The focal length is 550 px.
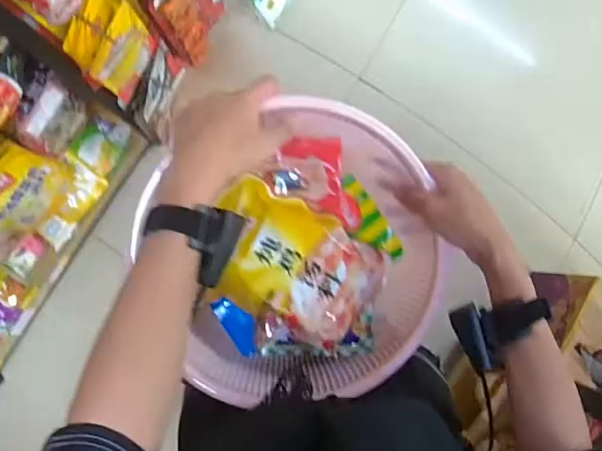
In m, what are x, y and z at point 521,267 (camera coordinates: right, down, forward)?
(0.212, 0.037, 0.483)

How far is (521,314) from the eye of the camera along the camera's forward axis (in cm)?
48.5

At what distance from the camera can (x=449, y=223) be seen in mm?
517

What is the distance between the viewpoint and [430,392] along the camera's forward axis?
584 mm

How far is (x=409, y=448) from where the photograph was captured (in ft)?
1.36

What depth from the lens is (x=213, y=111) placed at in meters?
0.47

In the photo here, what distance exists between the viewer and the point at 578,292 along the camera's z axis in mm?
1119

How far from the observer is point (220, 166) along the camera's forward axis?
45.0cm

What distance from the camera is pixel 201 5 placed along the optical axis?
4.075ft

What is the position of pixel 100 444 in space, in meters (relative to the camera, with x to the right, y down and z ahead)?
(-0.130, 0.153, 0.337)

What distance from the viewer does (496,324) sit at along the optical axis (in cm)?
49.9
